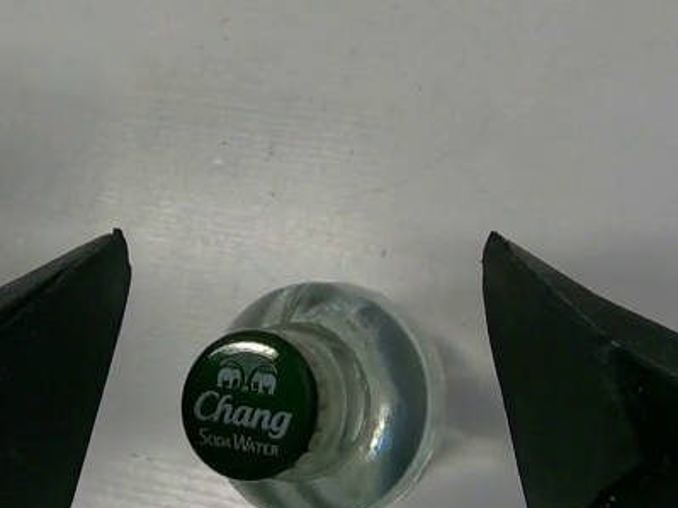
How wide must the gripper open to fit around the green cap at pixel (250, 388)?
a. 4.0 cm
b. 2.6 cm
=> b
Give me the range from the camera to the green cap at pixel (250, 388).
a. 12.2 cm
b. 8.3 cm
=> a
